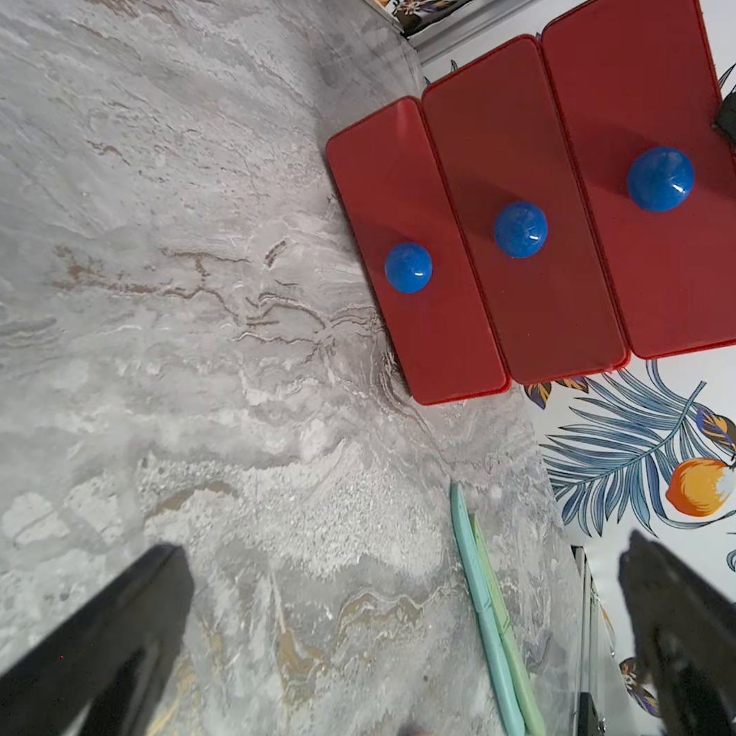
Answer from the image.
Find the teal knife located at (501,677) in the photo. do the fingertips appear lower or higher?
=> higher
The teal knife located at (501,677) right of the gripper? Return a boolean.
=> true
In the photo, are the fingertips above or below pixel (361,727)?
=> above
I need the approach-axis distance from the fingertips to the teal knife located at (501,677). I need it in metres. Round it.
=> about 0.12 metres
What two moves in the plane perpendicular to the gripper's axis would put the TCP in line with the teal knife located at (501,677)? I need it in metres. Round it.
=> right 0.07 metres and down 0.29 metres
